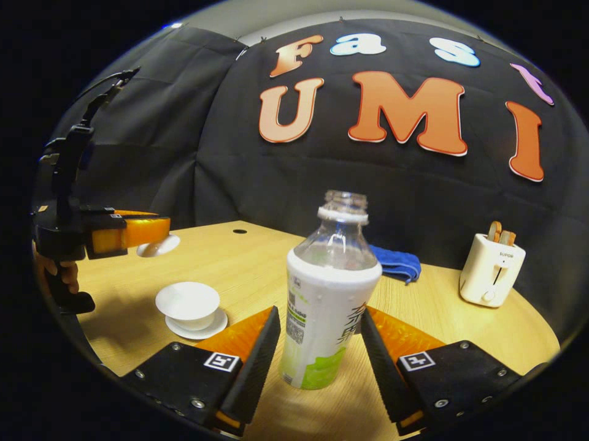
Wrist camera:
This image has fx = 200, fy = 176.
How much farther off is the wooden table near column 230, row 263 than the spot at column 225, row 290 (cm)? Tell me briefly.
By about 11 cm.
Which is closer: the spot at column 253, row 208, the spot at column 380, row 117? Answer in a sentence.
The closer one is the spot at column 380, row 117.
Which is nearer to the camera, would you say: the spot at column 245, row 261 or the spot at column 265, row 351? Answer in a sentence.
That's the spot at column 265, row 351.
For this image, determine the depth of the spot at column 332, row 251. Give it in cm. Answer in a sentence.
Its depth is about 10 cm.
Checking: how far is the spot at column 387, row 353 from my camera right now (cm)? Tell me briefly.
Somewhere near 7 cm.
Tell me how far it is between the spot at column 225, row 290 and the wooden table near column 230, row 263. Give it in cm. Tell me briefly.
Somewhere around 11 cm.
